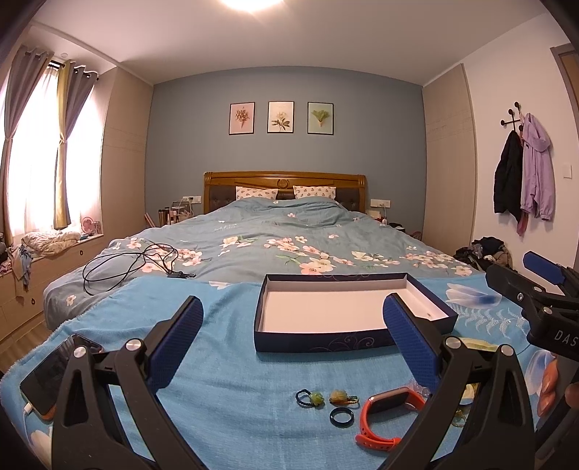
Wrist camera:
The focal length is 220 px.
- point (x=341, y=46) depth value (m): 1.66
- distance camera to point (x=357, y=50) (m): 1.68
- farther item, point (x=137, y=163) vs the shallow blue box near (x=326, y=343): point (x=137, y=163)
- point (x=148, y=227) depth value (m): 2.55
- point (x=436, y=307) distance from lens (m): 0.31
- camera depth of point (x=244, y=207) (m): 2.06
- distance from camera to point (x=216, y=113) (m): 2.30
